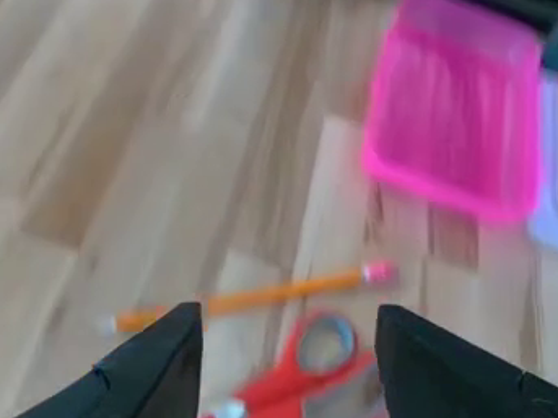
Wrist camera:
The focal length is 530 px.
Point (103, 114) lies at roughly 15 inches from the camera.
From the lens, point (200, 301) is about 13 inches away.
The image puts point (353, 220) at a depth of 15 inches.
The distance from the camera to point (511, 350) is 14 inches.
From the camera's viewpoint, the closer of point (64, 82) and point (329, 39) is point (64, 82).
